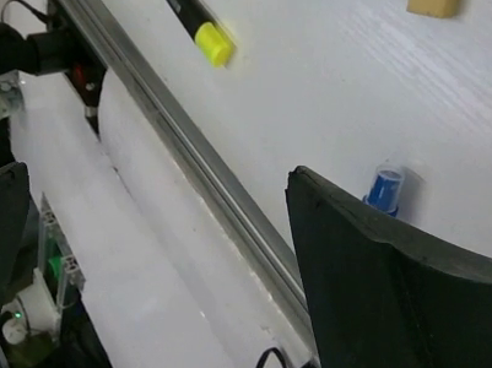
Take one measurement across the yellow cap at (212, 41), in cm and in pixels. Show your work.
True size ~ 3.7 cm
Edges: (200, 28), (228, 59)
Apparent size = sqrt((228 - 200)**2 + (59 - 28)**2) = 42 px
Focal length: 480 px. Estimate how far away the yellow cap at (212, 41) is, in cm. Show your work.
Distance from the camera = focal length * true size / apparent size = 480 * 3.7 / 42 = 42.3 cm
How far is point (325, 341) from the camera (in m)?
0.110
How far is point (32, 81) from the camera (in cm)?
96.5
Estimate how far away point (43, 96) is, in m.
0.918
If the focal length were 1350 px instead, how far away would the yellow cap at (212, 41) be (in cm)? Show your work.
Distance from the camera = focal length * true size / apparent size = 1350 * 3.7 / 42 = 118.9 cm
